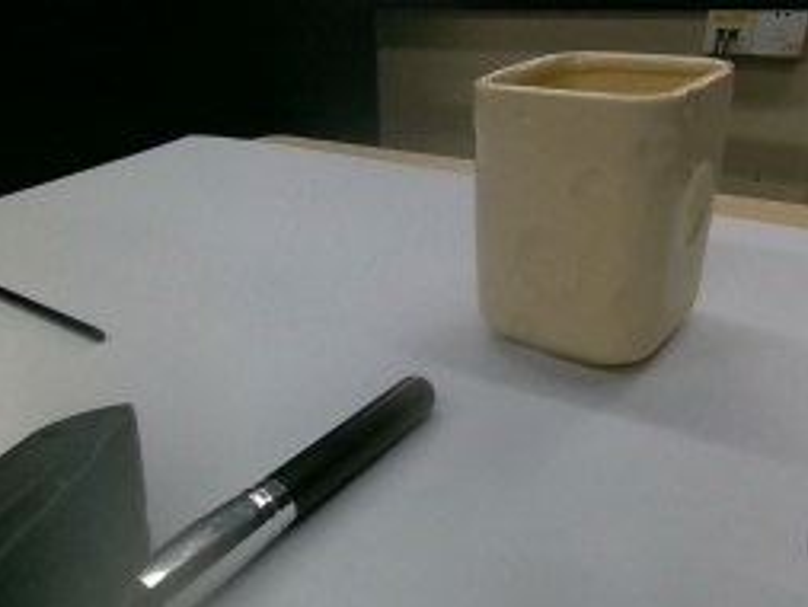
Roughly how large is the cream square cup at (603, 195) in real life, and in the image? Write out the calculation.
Actual size ~ 13.4 cm
Endpoints: (603, 52), (603, 362)
Size in the image = 362 - 52 = 310 px
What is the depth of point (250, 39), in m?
1.115
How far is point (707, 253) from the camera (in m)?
0.373
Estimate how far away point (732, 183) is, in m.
1.410
